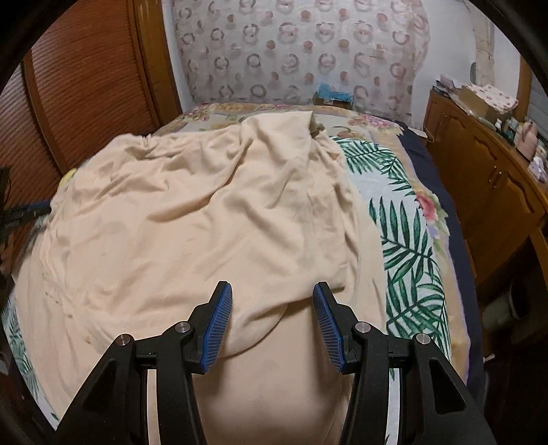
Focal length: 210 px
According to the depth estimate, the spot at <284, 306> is 11 centimeters from the camera.
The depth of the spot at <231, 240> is 13 centimeters.
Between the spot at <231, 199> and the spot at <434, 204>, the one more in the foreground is the spot at <231, 199>.
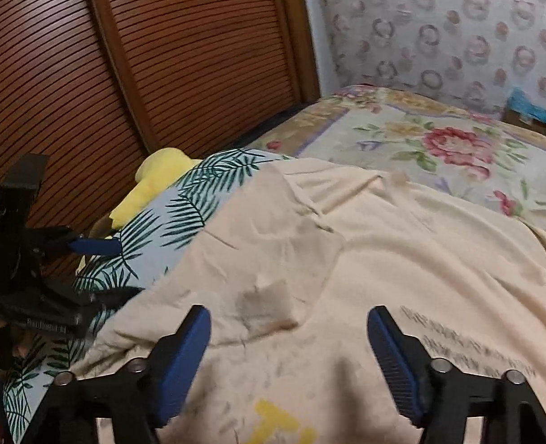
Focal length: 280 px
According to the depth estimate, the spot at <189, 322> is 10 centimeters from the camera.
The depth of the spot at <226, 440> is 13 centimeters.
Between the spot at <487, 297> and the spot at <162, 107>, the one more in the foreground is the spot at <487, 297>.
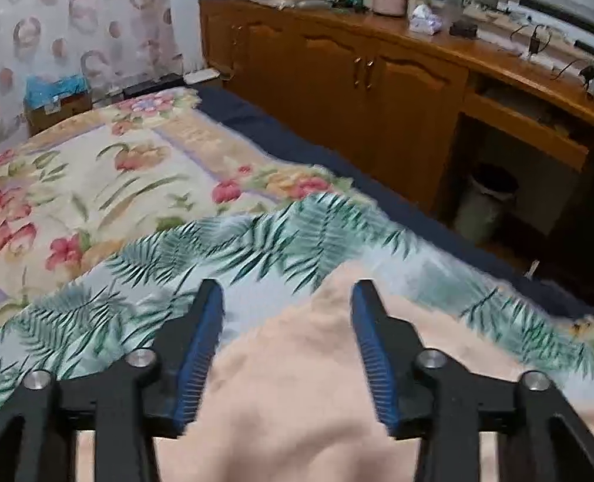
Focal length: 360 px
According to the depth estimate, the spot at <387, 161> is 127 centimeters from the camera.
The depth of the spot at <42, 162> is 79 centimeters.
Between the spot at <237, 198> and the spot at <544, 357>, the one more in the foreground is the spot at <544, 357>.
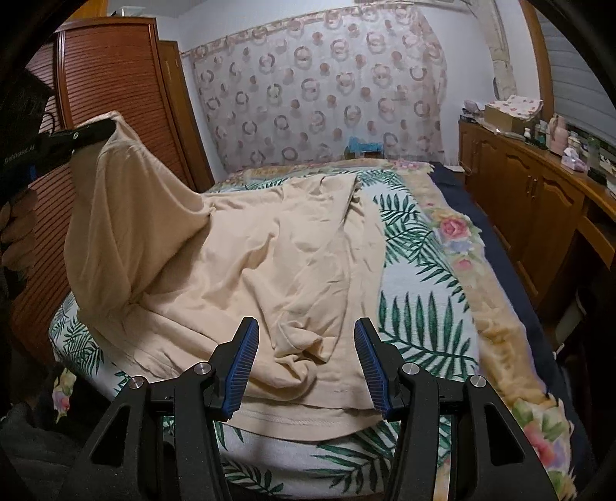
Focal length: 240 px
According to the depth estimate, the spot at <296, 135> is 185 centimeters from the camera.
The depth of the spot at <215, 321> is 18 centimeters.
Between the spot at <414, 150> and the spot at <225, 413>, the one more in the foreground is the spot at <225, 413>.
